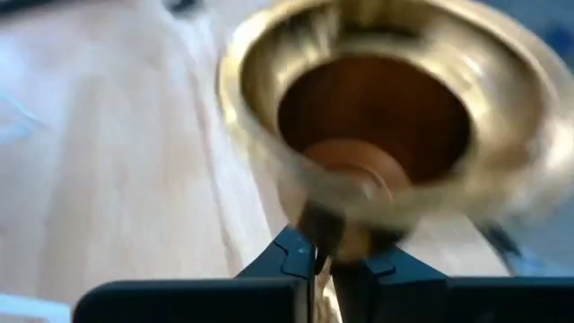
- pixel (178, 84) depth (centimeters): 43
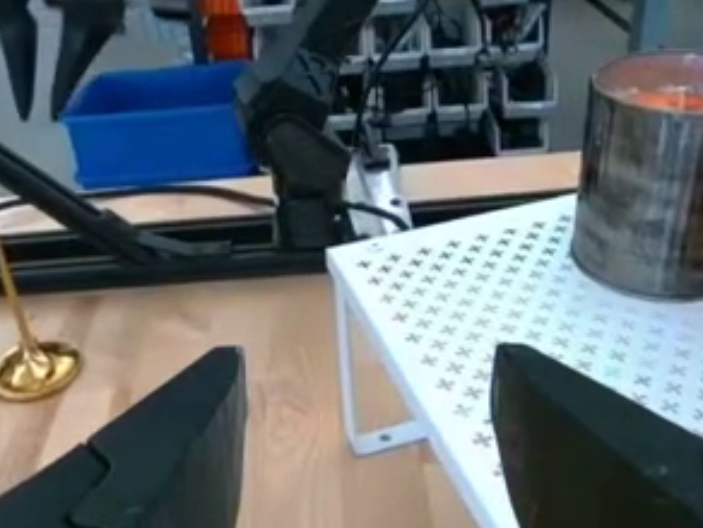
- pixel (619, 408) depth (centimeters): 9
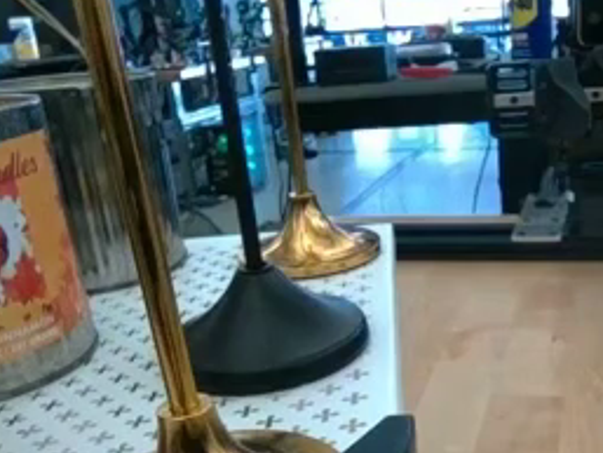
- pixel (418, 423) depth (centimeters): 47
